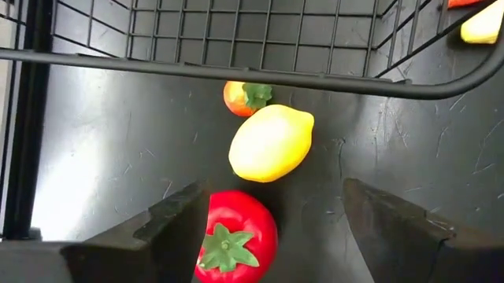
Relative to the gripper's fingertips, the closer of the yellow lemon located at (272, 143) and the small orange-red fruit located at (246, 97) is the yellow lemon.
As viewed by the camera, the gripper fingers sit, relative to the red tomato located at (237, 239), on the right.
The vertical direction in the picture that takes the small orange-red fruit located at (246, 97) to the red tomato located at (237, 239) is down.
